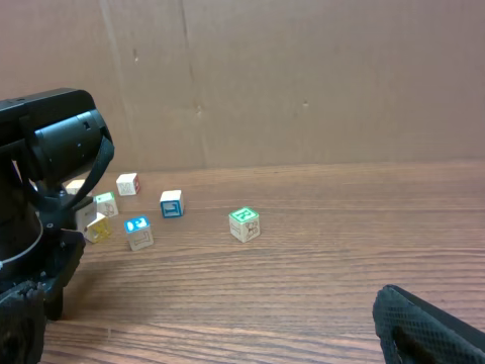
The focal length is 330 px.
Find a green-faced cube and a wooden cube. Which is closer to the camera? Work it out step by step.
Green-faced cube: at (245, 217), depth ≈ 41.7 cm
Wooden cube: at (98, 237), depth ≈ 46.3 cm
Comparison: 41.7 < 46.3
Closer to the camera: green-faced cube
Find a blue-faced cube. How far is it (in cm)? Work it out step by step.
Position in the image: (136, 225)
Endpoints: (135, 217), (142, 247)
Apparent span = √((142 − 135)² + (247 − 217)²) = 31 px
Actual span ≈ 4.2 cm
Depth = focal length × actual span / apparent span = 330 × 4.2 / 31 = 44.7 cm
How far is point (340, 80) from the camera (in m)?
0.54
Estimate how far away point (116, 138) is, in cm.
66.7
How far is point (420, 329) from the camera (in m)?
0.07
